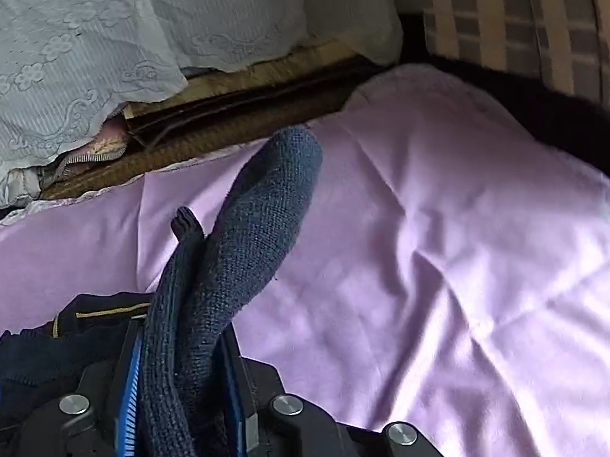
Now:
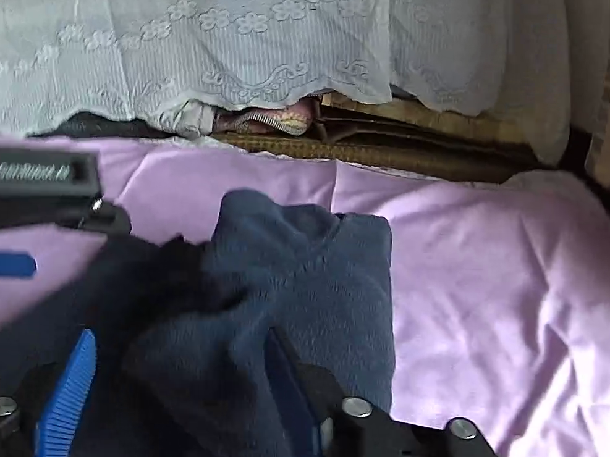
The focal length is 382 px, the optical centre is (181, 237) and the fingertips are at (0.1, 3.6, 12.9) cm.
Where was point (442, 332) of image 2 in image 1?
[274, 323]
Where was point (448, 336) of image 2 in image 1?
[282, 325]
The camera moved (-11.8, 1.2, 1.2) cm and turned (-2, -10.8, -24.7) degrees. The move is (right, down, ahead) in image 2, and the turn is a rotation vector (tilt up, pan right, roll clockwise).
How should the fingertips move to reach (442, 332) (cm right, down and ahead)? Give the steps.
Same point in image 1: (274, 323)
Lens distortion: too large to triangulate
Estimated depth ≈ 23.5 cm
Right of the camera ≈ 20.0 cm
Down from the camera ≈ 7.3 cm
Offset = (right, down, depth) − fingertips = (20.0, 7.3, 23.5) − (0.1, 3.6, 12.9) = (19.9, 3.7, 10.6) cm
Between the fingers? no
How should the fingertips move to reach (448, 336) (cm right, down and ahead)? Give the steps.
Same point in image 1: (282, 325)
Lens distortion: too large to triangulate
Estimated depth ≈ 23.0 cm
Right of the camera ≈ 20.3 cm
Down from the camera ≈ 7.5 cm
Offset = (right, down, depth) − fingertips = (20.3, 7.5, 23.0) − (0.1, 3.6, 12.9) = (20.2, 3.9, 10.1) cm
Between the fingers? no
